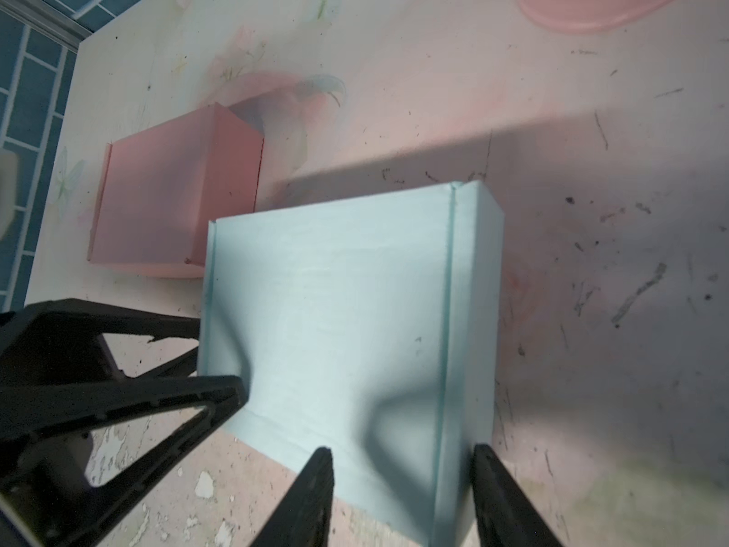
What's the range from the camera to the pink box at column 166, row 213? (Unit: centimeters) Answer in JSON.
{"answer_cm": 23.5}
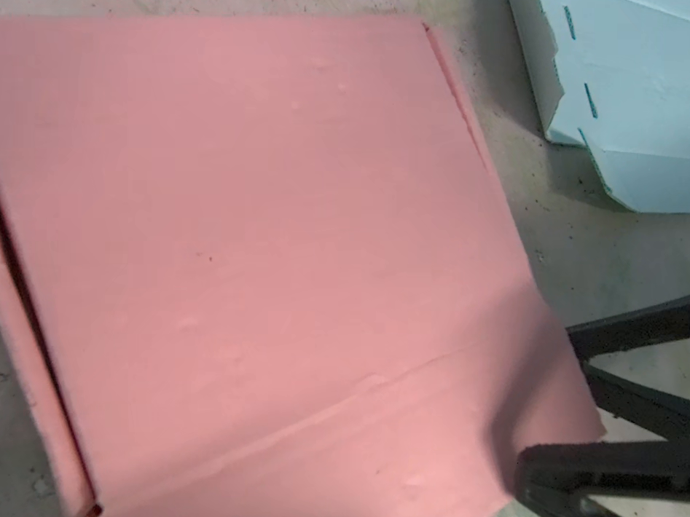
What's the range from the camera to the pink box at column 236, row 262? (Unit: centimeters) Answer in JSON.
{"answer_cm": 11.7}
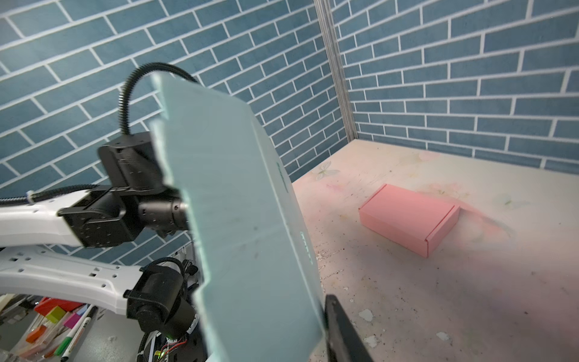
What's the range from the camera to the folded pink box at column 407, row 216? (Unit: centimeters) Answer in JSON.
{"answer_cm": 40.4}
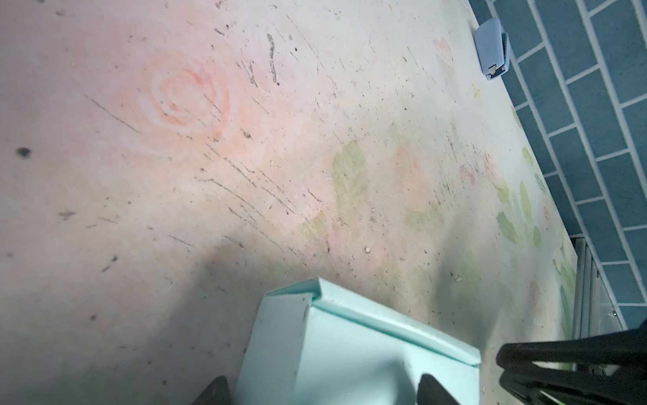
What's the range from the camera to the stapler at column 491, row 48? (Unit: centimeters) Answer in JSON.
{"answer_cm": 35.7}
